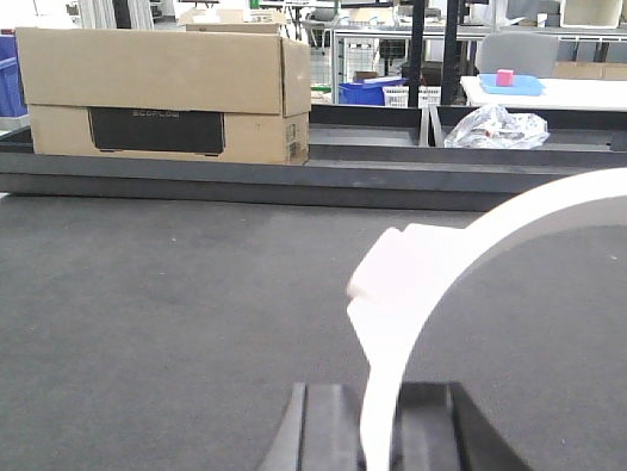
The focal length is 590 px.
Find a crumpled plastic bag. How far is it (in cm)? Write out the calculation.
Position in the image: (495, 125)
Edge pixels: (454, 126), (547, 126)
Size in the image = 547 − 454 = 93 px
Physical size ≈ 25.6 cm
Depth = focal length × physical size ÷ size in the image = 590 × 25.6 ÷ 93 = 162.4 cm
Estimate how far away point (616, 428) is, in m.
0.572
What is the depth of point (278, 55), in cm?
100.6
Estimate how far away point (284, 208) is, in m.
1.060
